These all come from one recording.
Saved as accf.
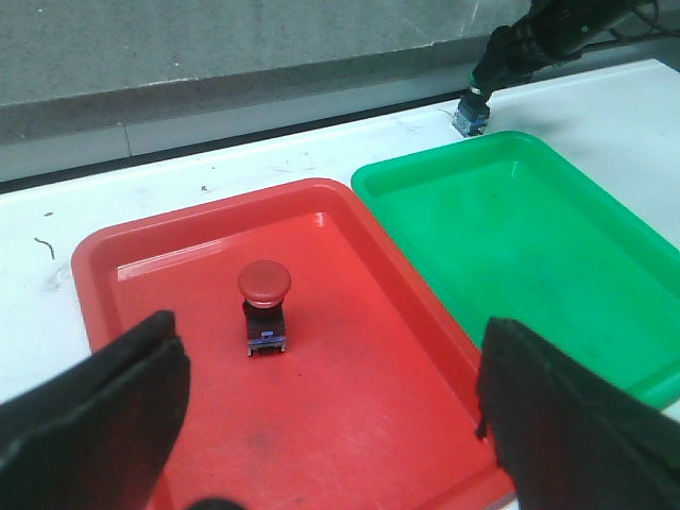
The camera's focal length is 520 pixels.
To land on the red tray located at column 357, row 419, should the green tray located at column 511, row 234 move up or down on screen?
down

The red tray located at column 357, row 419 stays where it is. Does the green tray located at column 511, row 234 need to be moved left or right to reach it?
left

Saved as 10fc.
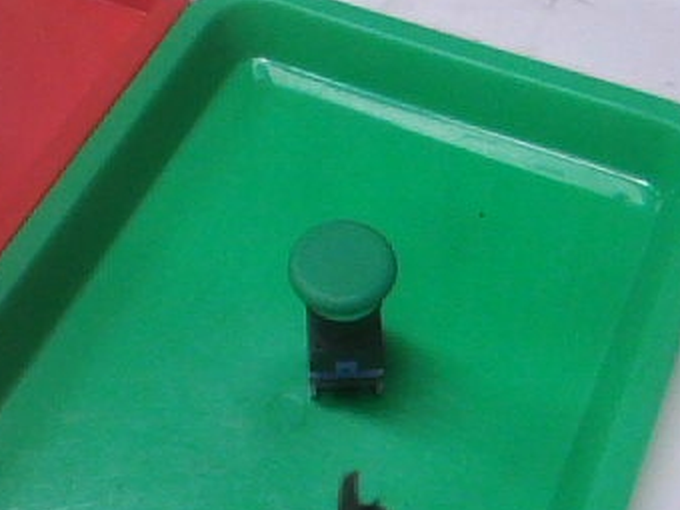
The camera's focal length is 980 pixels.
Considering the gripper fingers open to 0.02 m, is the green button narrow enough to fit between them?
no

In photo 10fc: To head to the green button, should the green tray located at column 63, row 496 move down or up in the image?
up

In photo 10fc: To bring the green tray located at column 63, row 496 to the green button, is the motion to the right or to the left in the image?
right

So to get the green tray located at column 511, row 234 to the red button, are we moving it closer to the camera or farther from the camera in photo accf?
closer

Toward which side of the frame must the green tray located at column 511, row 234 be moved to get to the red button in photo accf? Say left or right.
left

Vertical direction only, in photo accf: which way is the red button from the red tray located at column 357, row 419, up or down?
up

